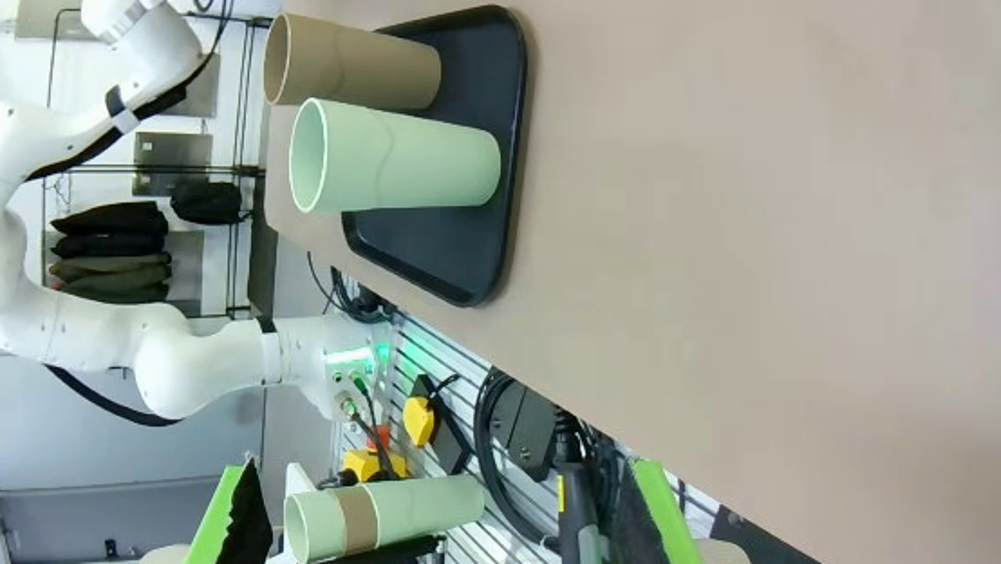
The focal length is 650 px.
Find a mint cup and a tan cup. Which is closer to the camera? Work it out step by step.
Mint cup: pixel (360, 158), depth ~ 46.0 cm
Tan cup: pixel (317, 58), depth ~ 54.1 cm
Compare the depths: 46.0 < 54.1
Closer to the camera: mint cup
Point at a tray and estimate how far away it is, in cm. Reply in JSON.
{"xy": [449, 252], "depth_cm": 61.1}
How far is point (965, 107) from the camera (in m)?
0.215
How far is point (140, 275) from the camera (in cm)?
392.6
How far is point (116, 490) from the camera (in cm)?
446.0
